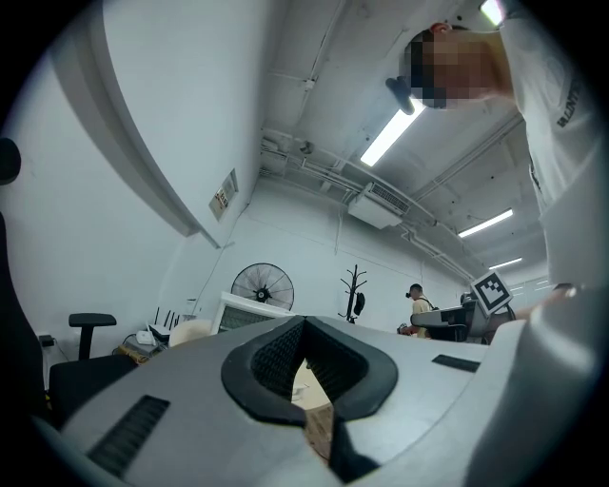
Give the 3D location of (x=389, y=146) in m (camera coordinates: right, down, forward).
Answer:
(0.977, -1.125, 1.345)

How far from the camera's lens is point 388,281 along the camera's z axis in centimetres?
266.5

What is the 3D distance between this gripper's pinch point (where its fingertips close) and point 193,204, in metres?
1.39

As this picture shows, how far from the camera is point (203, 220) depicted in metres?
1.26

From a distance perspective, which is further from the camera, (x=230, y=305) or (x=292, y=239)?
(x=292, y=239)

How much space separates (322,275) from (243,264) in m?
1.27

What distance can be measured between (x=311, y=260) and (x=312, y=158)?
1.73m

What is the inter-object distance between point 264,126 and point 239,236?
1699 mm

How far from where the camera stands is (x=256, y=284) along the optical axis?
1690 mm

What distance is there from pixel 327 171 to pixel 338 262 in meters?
1.61

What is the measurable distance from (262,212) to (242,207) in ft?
1.14

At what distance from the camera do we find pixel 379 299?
8.122ft

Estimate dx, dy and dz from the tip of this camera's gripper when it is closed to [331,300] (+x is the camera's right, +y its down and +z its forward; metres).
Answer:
(0.416, 0.905, 2.135)

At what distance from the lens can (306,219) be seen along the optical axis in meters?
2.61

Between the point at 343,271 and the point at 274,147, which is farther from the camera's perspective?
the point at 343,271

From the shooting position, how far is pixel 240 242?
2.12m

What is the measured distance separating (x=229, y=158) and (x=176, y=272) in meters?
1.31

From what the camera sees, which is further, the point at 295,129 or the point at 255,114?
the point at 295,129

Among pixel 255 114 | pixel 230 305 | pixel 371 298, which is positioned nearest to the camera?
pixel 230 305

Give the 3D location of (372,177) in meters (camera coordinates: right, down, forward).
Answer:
(1.244, -1.213, 2.402)

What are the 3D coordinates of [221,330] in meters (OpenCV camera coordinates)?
(-0.464, 0.487, 0.646)

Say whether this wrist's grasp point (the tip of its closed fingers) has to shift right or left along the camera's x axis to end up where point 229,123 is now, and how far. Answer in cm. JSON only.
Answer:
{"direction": "left", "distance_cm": 70.5}

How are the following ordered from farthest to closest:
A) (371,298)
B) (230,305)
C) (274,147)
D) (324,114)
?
(371,298) > (274,147) > (324,114) > (230,305)

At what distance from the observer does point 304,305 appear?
2.09m

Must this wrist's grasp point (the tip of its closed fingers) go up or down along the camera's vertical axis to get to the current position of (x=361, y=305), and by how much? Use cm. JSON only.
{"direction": "down", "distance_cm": 78.7}

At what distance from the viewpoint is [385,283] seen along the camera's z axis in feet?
8.62

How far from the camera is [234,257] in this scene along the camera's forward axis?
2012 mm
